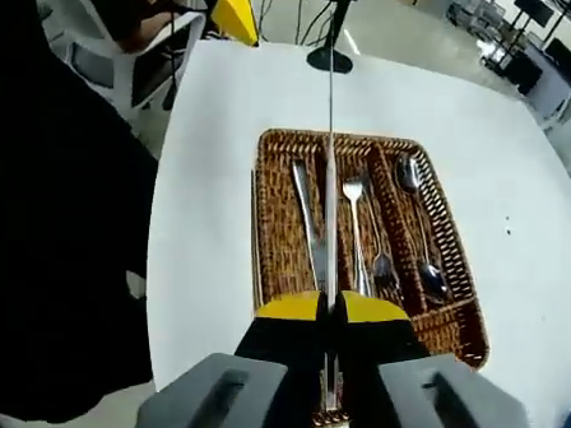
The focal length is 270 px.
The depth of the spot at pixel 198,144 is 371mm.
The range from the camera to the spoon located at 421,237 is 345mm.
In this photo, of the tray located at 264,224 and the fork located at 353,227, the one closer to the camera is the tray.
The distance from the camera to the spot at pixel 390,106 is 489mm.
